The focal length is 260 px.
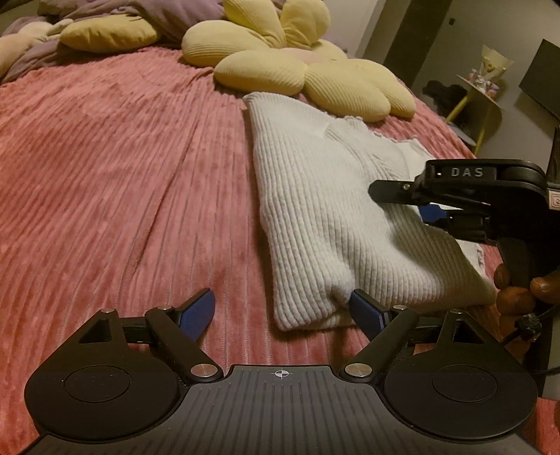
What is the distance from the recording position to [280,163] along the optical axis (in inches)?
7.49

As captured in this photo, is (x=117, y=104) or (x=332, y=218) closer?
(x=332, y=218)

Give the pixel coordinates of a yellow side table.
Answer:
(476,92)

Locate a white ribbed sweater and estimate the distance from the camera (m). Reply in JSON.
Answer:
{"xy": [315, 196], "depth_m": 0.167}

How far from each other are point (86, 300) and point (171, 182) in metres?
0.120

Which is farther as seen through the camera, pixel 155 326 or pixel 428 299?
pixel 428 299

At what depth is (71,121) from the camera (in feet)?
0.769

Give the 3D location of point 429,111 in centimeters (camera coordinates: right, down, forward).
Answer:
(45.9, -36.8, 64.6)

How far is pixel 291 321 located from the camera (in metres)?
0.138

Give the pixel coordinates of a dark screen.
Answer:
(539, 77)

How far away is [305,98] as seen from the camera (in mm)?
392

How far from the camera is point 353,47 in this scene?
1.610m

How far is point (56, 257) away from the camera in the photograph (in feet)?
0.439

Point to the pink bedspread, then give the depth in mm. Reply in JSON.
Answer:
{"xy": [123, 175], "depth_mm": 200}

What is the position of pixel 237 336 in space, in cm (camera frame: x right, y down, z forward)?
(-2.4, 5.9, 13.7)

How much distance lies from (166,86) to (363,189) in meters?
0.329

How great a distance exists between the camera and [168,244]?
6.49 inches

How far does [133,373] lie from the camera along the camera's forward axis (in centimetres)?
5.3

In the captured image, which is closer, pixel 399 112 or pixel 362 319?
pixel 362 319

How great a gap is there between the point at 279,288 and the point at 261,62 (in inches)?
13.85

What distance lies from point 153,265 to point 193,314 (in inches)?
2.41
